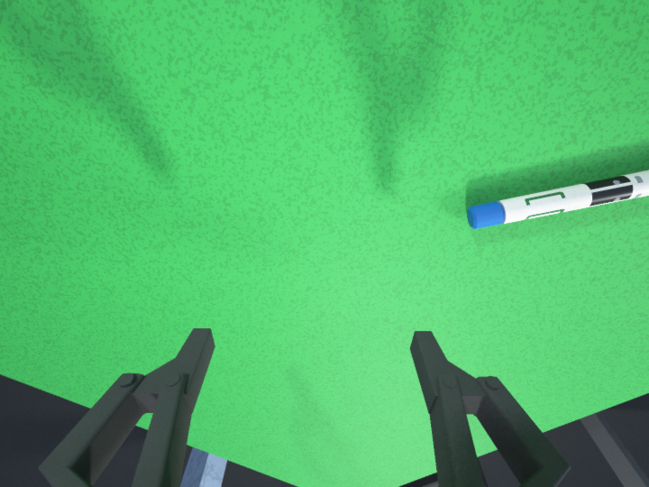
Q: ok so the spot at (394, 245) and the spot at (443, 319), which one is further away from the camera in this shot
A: the spot at (443, 319)
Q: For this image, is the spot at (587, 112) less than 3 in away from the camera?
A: no
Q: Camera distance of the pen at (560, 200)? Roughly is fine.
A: 5 in
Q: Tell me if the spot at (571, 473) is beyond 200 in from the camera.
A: no
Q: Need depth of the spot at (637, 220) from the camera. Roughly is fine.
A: 6 in
